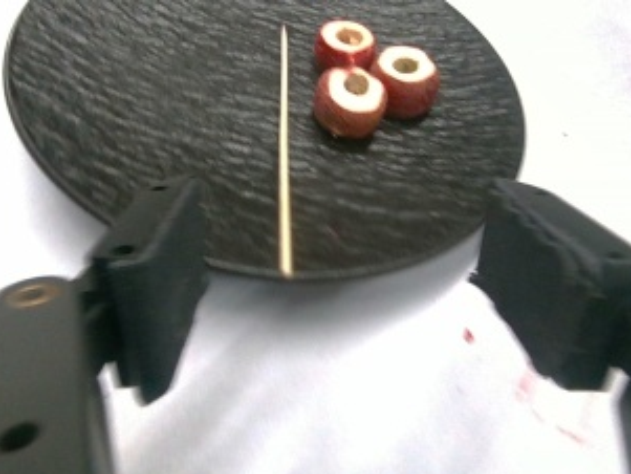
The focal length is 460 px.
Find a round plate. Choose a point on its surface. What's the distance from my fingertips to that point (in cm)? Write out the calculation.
Where the fingertips would meet: at (334, 232), depth ≈ 10.8 cm
Round plate: at (143, 78), depth ≈ 18.2 cm
Forward = object depth − fingertip depth = 18.2 − 10.8 = 7.4 cm
Right of the fingertips ≈ -7.3 cm
Down from the fingertips ≈ -6.5 cm
Total distance = √(forward² + right² + down²) = √(7.4² + (-7.3)² + (-6.5)²) = 12.3 cm
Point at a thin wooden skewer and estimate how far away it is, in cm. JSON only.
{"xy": [286, 233], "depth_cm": 15.2}
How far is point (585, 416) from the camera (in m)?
0.156
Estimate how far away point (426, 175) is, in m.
0.182
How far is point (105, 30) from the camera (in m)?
0.189
